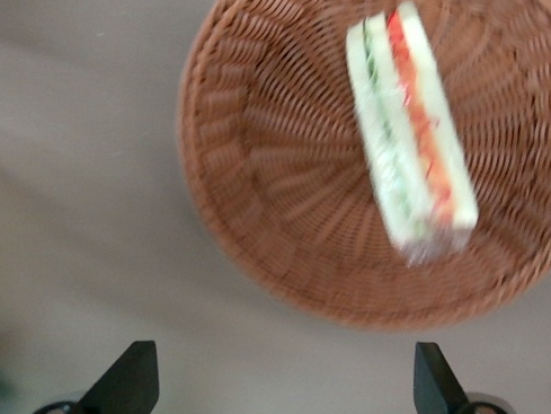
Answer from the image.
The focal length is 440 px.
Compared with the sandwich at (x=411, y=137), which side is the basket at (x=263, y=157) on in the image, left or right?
Left.
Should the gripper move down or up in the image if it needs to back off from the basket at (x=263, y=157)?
Down.
